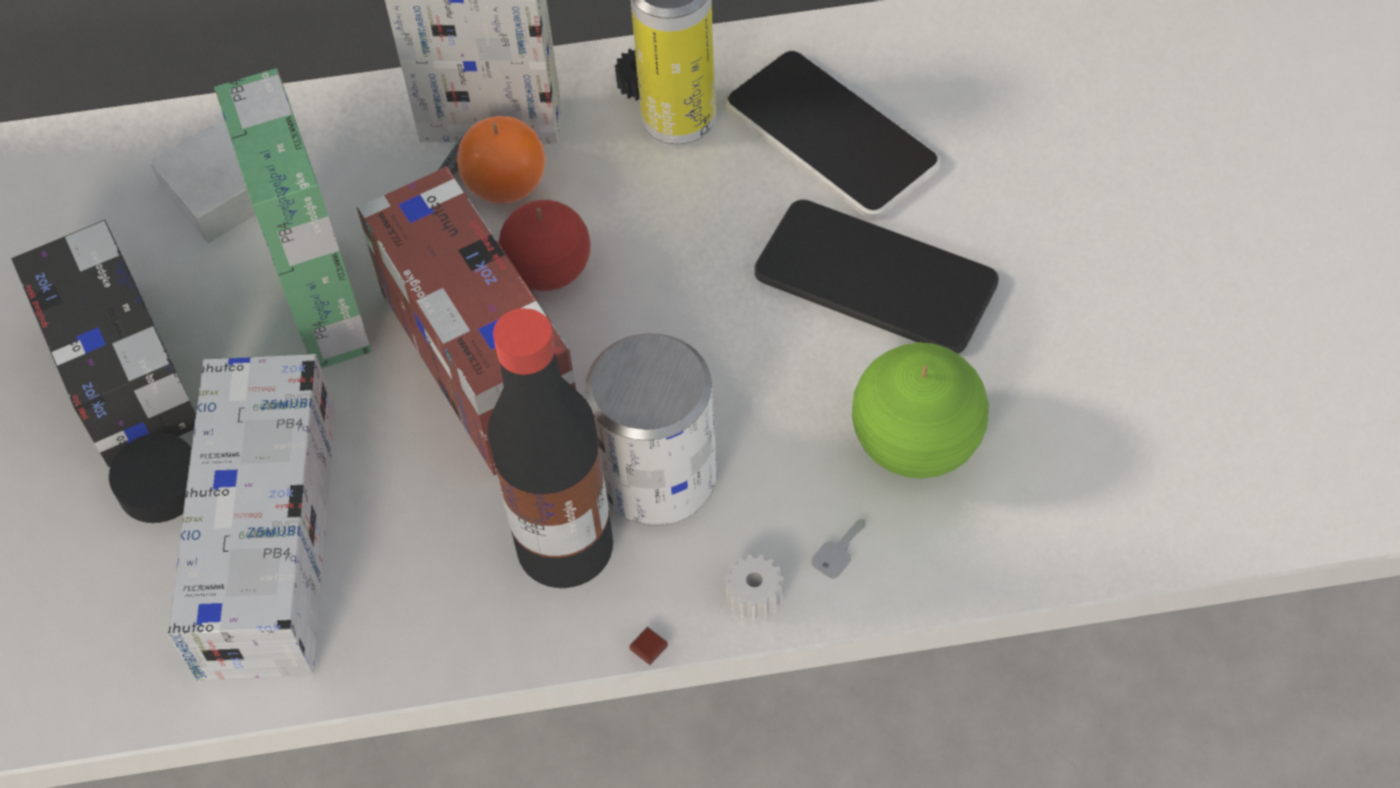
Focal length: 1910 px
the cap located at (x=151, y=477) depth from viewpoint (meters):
1.19
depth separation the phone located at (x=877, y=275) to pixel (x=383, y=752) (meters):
0.57
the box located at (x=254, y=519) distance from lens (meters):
1.12
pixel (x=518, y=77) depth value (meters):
1.30
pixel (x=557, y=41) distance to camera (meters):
1.72
